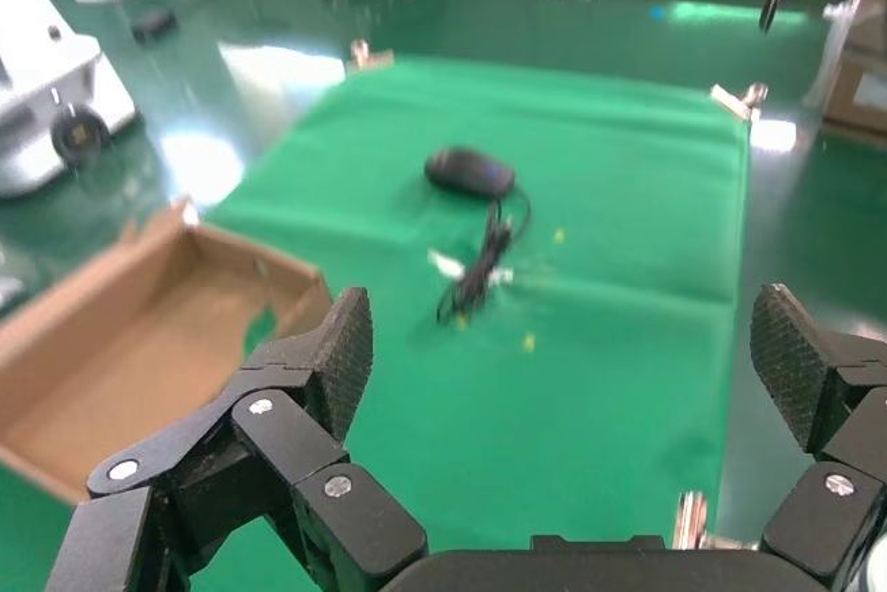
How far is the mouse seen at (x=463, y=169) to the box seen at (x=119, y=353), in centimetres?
38.0 centimetres
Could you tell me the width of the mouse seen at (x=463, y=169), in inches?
2.1 inches
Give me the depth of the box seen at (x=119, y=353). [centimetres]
53.8 centimetres
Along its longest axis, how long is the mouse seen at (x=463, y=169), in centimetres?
10.3 centimetres
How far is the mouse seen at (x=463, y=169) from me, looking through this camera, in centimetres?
66.7 centimetres
